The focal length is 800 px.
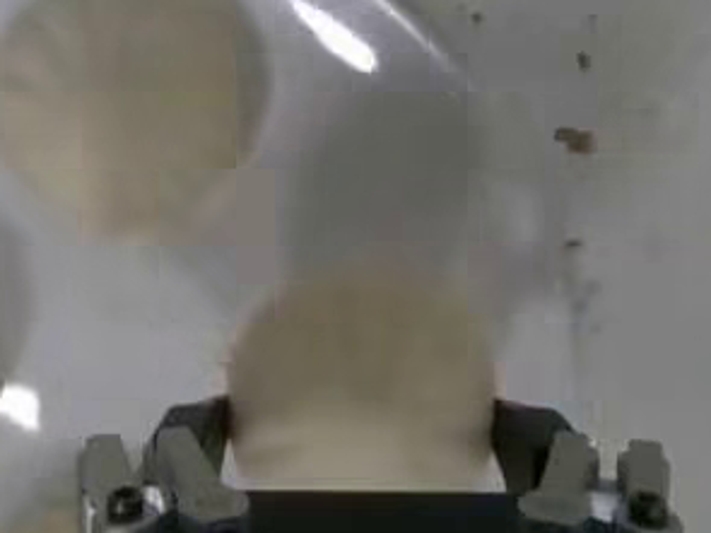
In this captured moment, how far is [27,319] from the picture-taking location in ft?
0.865

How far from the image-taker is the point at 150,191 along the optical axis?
0.834 ft

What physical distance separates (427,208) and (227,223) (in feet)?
0.229

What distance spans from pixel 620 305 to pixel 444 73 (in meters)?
0.113

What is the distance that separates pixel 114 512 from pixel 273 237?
0.136 m

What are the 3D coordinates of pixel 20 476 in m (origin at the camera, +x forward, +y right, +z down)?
(0.266, -0.113, 0.070)

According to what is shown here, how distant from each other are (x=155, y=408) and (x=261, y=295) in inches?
2.09

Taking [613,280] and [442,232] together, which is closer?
[442,232]

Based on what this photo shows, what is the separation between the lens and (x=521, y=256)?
28.1 centimetres

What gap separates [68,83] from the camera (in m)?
0.245

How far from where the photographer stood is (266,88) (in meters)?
0.270

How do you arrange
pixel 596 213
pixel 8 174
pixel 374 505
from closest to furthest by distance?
pixel 374 505
pixel 8 174
pixel 596 213

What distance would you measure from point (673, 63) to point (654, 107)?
0.73 inches

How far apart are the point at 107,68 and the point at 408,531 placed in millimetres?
168

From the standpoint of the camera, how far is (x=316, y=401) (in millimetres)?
234

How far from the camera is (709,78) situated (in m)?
0.312

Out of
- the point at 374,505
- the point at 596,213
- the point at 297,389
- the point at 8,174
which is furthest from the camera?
the point at 596,213

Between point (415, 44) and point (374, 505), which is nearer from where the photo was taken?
point (374, 505)

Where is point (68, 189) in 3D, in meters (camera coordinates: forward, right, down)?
(0.250, -0.092, -0.025)

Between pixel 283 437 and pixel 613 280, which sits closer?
pixel 283 437

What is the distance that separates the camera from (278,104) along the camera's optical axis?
27.1cm

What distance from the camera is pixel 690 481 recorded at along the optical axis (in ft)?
1.046

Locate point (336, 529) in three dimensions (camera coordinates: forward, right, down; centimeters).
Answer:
(15.9, -0.4, 5.1)
